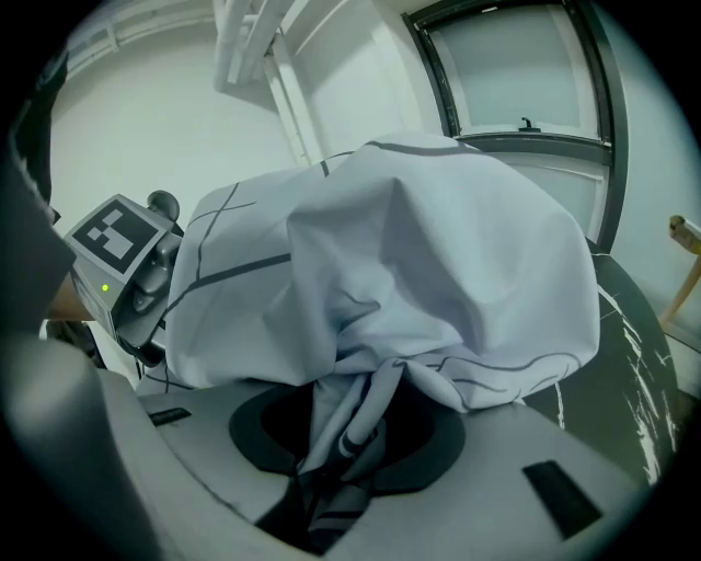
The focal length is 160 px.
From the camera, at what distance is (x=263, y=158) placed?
1028 mm

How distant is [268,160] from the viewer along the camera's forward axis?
3.471 ft

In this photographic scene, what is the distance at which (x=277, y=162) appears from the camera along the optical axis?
3.622ft

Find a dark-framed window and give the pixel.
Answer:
[525, 78]

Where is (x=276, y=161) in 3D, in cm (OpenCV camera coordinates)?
(-59.1, -94.4, 109.7)

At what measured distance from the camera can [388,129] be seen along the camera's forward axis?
0.66 metres

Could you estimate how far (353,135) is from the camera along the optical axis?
2.638 feet

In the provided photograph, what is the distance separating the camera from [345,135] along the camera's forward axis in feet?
2.75

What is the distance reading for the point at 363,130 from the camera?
748 mm

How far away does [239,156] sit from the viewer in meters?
0.92

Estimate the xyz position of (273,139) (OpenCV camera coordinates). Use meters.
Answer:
(-0.616, -1.118, 1.017)
